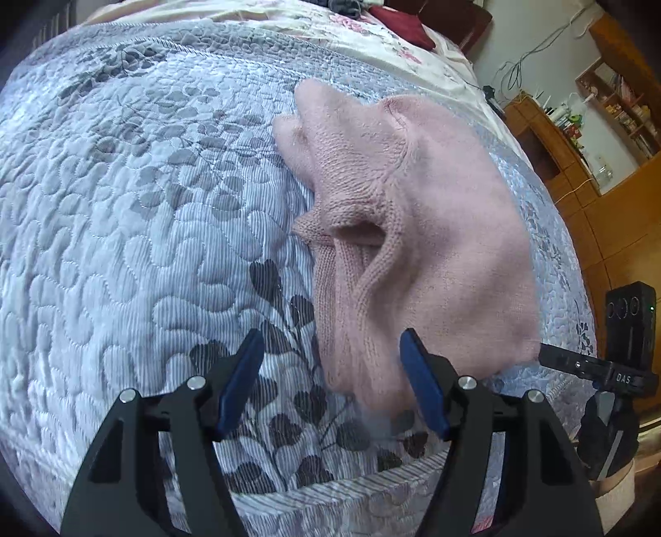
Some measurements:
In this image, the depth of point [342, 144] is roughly 0.134 m.
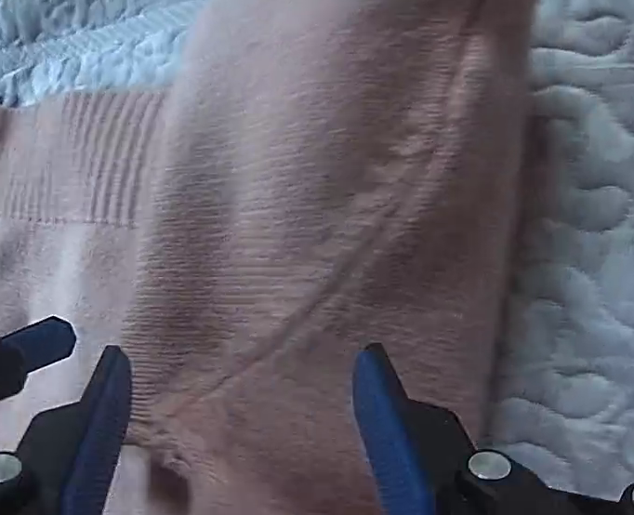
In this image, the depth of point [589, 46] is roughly 0.188 m.
